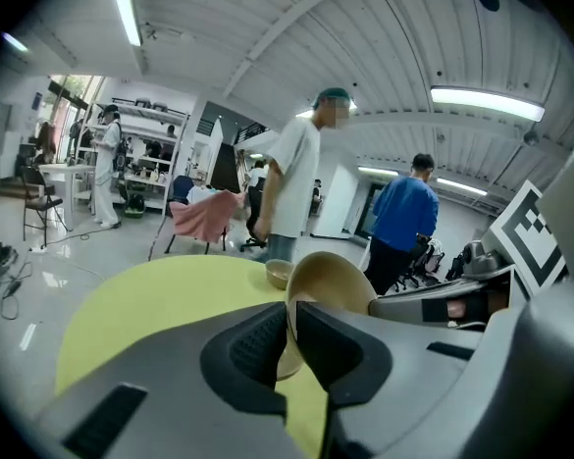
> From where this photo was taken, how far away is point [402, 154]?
2.98 m.
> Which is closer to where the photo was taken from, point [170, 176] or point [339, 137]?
Point [170, 176].
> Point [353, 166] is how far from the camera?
4.56 m.
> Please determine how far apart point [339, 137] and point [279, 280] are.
4.31 m.
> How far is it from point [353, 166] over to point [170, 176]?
5.12 m.
